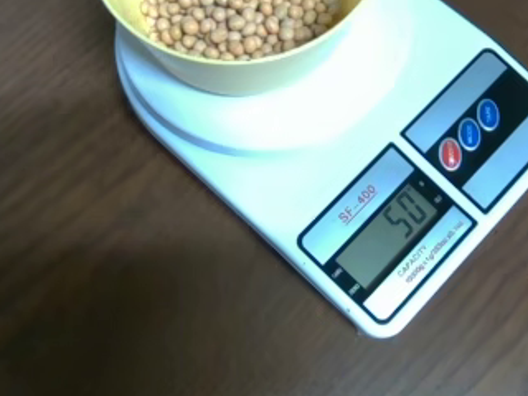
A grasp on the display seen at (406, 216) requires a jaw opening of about 0.8 in.
